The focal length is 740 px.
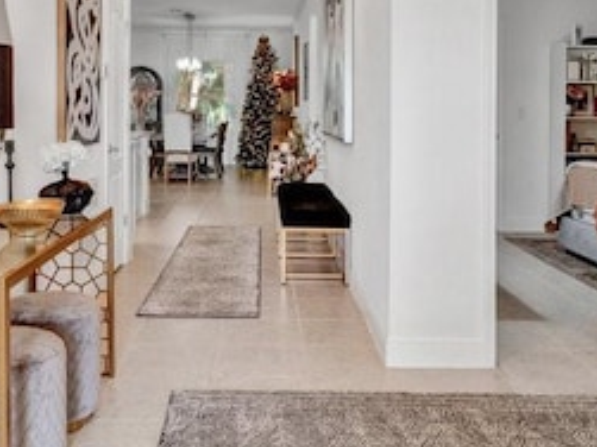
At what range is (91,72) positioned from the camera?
169 inches

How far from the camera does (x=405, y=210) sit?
3578 millimetres

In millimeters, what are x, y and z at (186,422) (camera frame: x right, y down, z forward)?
(-443, 746, 2948)

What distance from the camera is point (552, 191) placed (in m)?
7.57

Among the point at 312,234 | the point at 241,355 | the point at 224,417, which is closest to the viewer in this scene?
the point at 224,417

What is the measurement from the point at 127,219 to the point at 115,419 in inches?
113

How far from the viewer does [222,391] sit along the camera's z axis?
3.27 meters

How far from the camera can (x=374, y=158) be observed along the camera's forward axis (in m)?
4.01

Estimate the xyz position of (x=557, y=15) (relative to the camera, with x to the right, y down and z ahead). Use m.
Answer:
(2.55, -2.09, 7.35)

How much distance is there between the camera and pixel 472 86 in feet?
11.5

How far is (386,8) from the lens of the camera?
357 centimetres

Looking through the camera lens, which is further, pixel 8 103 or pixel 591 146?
pixel 591 146

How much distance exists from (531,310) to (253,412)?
237 centimetres

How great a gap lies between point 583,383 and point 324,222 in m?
1.96

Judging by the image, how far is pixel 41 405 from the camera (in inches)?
91.1

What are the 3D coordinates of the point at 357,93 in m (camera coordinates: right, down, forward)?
(0.36, -0.83, 4.64)

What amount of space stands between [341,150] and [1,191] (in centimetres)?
331

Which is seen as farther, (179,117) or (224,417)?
(179,117)

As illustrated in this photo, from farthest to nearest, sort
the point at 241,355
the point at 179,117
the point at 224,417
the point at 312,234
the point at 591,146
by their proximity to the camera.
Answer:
the point at 179,117
the point at 591,146
the point at 312,234
the point at 241,355
the point at 224,417

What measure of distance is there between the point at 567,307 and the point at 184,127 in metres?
7.37

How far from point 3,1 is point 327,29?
13.2 feet

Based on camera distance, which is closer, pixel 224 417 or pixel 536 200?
pixel 224 417

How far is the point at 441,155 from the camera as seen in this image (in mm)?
3550
